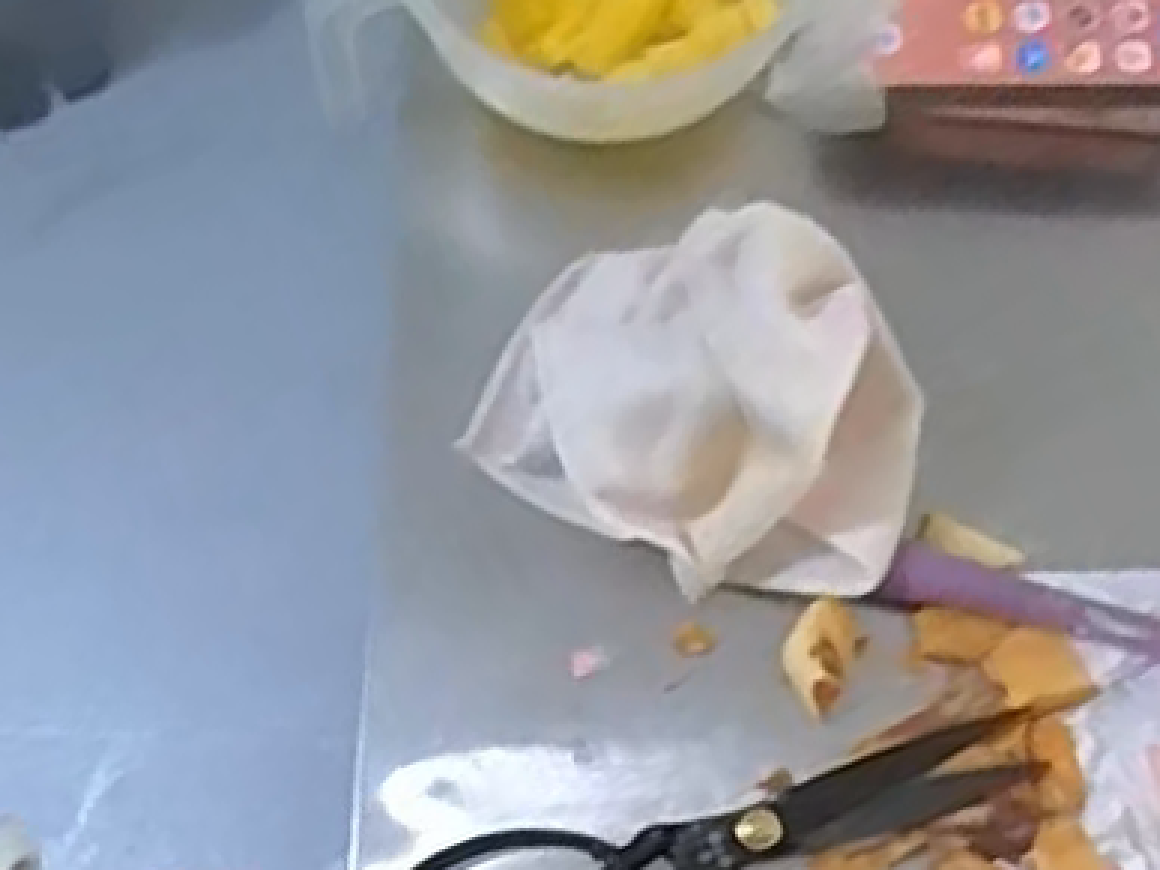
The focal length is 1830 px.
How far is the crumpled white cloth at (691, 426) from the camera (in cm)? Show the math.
Edge pixels: (468, 423), (924, 423)
Physical span: about 15.5 cm
Apparent span = 924 - 468 = 456 px
Depth = focal length * physical span / apparent span = 1830 * 15.5 / 456 = 62.2 cm
